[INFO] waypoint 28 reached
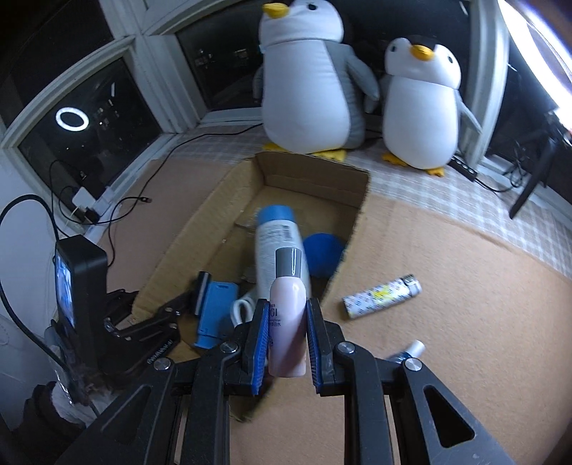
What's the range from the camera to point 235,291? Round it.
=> About 9 inches.
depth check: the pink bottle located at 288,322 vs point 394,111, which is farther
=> Point 394,111.
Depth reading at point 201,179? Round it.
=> About 15 inches.
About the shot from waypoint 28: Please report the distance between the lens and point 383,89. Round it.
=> About 9 inches.
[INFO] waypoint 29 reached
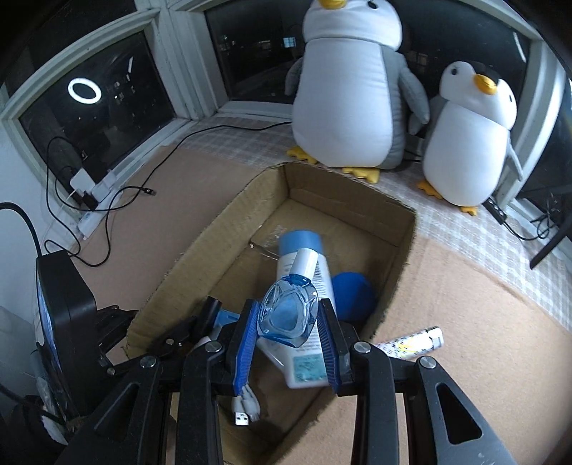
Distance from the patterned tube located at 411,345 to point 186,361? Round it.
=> About 7 inches.
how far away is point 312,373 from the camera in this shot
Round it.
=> About 5 inches.
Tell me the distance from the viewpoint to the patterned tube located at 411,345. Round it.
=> About 7 inches.
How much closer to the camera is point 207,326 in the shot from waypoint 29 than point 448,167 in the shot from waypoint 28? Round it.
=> 3 inches.
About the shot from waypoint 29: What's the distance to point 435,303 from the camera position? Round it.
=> About 8 inches.
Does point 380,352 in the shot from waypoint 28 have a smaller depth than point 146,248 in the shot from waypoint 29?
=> Yes.
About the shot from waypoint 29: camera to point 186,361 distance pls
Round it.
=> About 3 inches.
